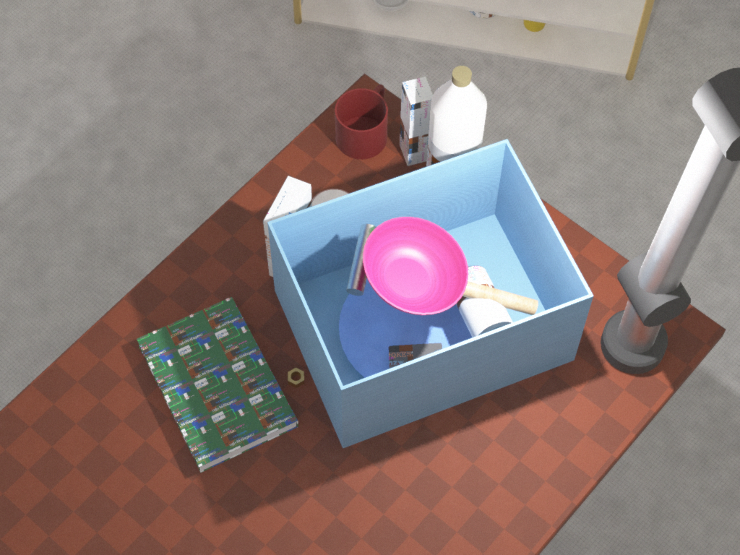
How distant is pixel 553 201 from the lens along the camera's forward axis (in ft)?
11.239

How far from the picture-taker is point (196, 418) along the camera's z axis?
88.82 inches

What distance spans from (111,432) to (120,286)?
3.528ft

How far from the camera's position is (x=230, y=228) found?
2.448 meters

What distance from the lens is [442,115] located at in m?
2.269

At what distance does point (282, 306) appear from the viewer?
2362mm

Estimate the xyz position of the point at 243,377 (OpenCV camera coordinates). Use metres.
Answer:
(-0.200, 0.158, 2.289)

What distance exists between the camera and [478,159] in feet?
7.488

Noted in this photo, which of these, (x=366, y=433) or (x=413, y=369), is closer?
(x=413, y=369)

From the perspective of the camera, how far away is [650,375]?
2.323 metres

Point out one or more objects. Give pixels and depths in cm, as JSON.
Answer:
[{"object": "book", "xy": [217, 384], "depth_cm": 228.4}, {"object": "bottle", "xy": [456, 118], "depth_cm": 226.2}]

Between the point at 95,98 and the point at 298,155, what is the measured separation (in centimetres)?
119.8

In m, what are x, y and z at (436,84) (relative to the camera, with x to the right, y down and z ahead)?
(0.165, -0.475, 3.585)

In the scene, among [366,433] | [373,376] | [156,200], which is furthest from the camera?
[156,200]

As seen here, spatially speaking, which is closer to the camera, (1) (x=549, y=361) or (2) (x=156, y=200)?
(1) (x=549, y=361)

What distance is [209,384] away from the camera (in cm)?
228.4

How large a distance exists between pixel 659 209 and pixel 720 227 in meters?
0.145

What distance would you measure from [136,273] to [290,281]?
1.222 m
